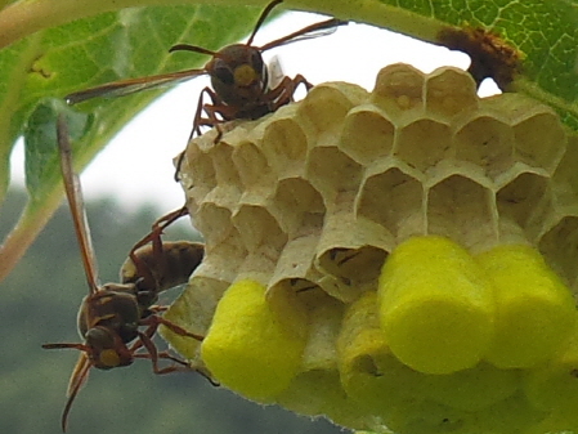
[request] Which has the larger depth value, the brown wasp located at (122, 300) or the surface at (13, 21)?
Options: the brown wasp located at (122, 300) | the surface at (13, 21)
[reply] the brown wasp located at (122, 300)
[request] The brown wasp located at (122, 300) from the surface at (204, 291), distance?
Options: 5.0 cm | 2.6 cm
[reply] 2.6 cm
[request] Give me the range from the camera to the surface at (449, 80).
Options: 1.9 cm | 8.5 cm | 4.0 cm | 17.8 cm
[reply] 8.5 cm
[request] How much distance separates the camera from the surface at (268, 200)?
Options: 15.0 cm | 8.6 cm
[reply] 8.6 cm
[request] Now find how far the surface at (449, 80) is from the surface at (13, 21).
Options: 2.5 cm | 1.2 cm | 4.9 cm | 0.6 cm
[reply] 2.5 cm
